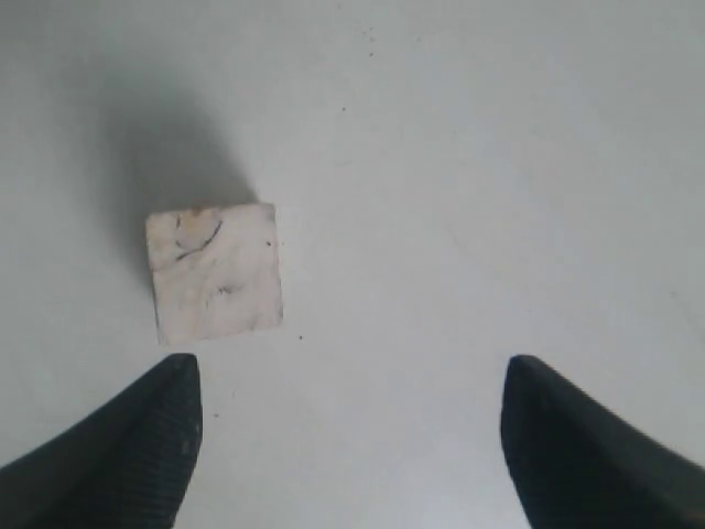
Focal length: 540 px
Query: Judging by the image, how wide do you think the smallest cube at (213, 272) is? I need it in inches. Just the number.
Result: 1.5
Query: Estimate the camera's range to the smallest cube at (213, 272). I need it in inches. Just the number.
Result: 6.6
